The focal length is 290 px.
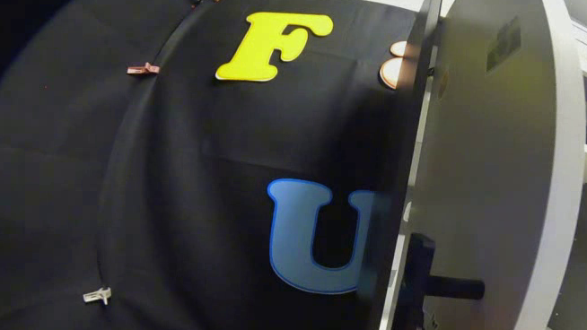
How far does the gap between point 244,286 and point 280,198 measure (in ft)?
0.235

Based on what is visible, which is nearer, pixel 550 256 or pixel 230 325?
pixel 550 256

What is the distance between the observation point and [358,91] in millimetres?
194

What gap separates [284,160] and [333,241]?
6.9cm

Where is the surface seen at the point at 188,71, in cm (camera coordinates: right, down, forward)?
(-8.9, -8.9, 21.4)

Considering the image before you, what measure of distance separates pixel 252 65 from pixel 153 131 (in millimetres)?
93

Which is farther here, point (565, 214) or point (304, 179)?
point (304, 179)

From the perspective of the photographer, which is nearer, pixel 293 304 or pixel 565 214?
pixel 565 214

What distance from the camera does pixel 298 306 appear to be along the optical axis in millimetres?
170

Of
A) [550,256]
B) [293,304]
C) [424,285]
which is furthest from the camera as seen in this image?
[293,304]

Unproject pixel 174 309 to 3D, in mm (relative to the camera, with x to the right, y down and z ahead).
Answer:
(-101, 114, 184)

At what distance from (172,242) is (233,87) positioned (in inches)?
5.14

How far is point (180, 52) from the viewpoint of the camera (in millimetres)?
221

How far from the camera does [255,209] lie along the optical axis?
0.187 metres

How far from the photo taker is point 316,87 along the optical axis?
0.650 ft

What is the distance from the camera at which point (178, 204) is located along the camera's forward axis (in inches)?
7.69

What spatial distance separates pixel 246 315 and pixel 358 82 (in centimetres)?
20.0

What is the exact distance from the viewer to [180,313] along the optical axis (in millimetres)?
182

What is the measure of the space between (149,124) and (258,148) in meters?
0.101

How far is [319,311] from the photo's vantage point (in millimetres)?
168

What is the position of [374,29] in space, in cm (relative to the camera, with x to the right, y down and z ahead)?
(4.9, -11.9, 18.9)

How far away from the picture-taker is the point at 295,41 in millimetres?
203

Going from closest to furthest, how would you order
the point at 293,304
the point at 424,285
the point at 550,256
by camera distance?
the point at 550,256 < the point at 424,285 < the point at 293,304
